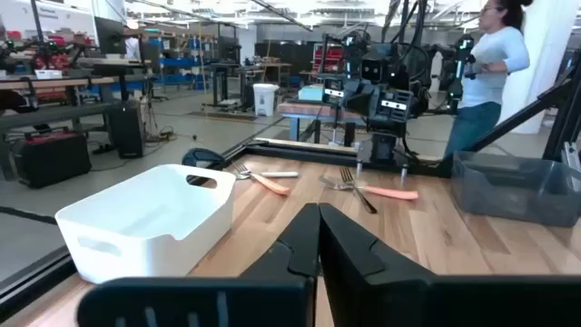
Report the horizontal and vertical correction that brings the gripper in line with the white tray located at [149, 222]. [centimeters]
23.1 centimeters left, 18.0 centimeters down.
